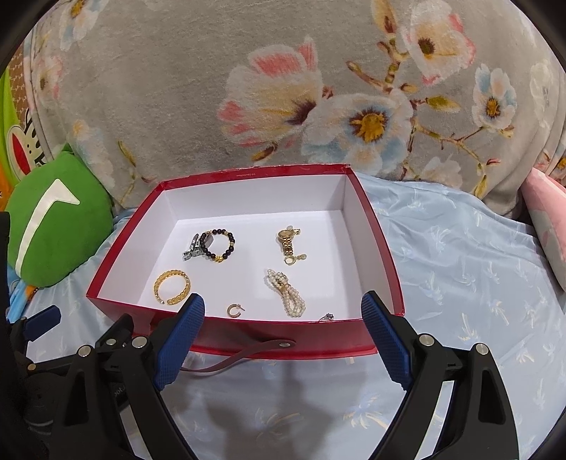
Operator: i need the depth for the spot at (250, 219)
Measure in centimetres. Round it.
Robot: Somewhere near 38 centimetres.
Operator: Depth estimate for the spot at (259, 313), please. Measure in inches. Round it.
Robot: Close to 10 inches.
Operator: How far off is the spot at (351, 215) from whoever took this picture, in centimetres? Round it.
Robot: Looks like 32 centimetres.
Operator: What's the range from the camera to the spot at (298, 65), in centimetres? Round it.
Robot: I'd say 26 centimetres.
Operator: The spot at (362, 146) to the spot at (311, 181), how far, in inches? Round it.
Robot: Roughly 5 inches in a straight line.
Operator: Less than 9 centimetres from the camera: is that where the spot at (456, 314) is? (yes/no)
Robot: No
